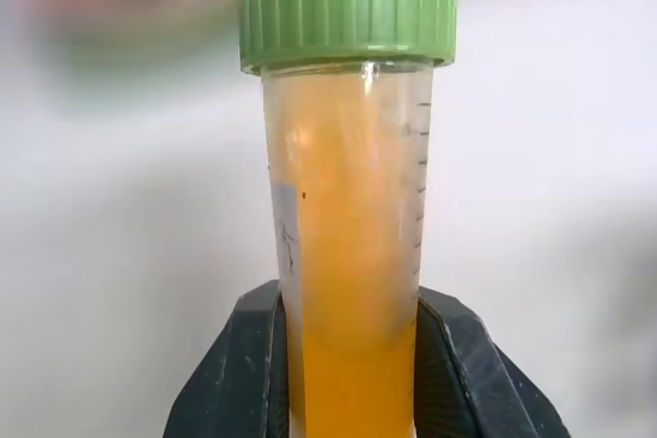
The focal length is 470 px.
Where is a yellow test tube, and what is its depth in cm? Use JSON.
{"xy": [345, 46], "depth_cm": 6.0}
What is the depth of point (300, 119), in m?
0.066
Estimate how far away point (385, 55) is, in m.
0.061
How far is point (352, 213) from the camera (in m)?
0.067
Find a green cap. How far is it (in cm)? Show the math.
Pixel: (303, 16)
Endpoints: (241, 21), (455, 21)
Span in the image = 455 - 241 = 214 px
Real span ≈ 3.0 cm
Depth = focal length · real span / span in the image = 470 · 3.0 / 214 = 6.6 cm
